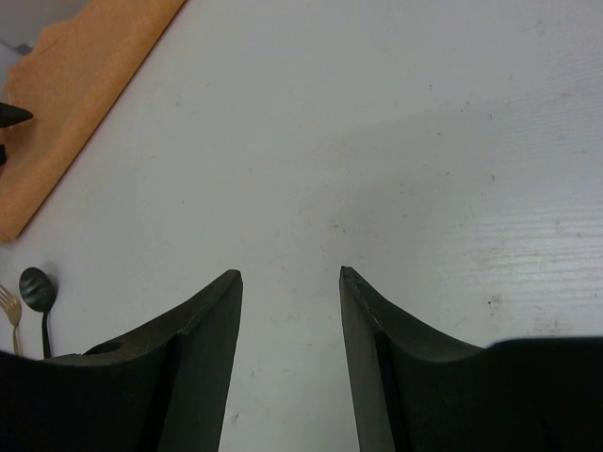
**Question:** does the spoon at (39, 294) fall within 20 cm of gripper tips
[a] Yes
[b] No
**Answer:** b

